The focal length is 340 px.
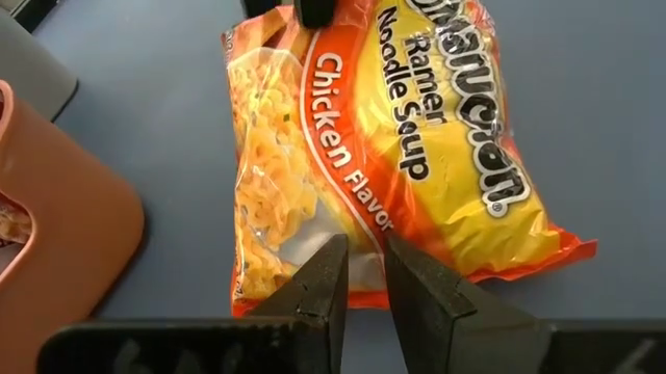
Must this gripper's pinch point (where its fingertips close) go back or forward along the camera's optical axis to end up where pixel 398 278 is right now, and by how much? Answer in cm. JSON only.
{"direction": "back", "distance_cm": 2.3}

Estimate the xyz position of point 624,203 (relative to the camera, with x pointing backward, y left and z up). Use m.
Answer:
(-0.115, -0.099, -0.004)

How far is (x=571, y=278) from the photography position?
0.109 metres

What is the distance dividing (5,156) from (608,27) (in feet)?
0.781

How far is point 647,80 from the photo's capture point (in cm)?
13.2

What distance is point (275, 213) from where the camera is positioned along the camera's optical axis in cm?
11.0

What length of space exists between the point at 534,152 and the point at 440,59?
58 millimetres

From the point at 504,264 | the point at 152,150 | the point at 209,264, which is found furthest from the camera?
the point at 152,150

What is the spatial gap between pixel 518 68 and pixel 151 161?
204mm

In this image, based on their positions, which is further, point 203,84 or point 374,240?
point 203,84

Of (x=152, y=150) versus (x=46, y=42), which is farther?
(x=46, y=42)

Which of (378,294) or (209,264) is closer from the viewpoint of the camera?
(378,294)

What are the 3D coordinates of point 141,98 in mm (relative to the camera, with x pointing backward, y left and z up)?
(-237, 138, 65)

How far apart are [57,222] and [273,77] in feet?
0.321

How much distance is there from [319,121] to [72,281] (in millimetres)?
125

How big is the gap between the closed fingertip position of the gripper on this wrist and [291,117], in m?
0.050

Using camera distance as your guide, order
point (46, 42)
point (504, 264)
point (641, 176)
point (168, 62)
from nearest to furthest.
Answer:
point (504, 264) < point (641, 176) < point (168, 62) < point (46, 42)

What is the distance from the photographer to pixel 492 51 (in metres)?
0.110

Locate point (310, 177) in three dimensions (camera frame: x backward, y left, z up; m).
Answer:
(-0.108, 0.008, 0.004)

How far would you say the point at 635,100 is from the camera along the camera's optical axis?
130 millimetres

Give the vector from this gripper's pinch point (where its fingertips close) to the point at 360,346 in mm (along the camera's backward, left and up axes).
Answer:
(-10, 1, -36)

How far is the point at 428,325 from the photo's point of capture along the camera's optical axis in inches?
2.68

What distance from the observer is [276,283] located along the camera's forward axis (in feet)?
0.354

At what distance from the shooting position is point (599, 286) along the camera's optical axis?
106mm

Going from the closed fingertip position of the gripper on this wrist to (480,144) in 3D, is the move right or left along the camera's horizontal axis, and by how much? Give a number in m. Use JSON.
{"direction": "right", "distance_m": 0.033}

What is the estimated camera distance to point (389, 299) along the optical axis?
0.096 meters

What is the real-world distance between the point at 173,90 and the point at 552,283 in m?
0.239
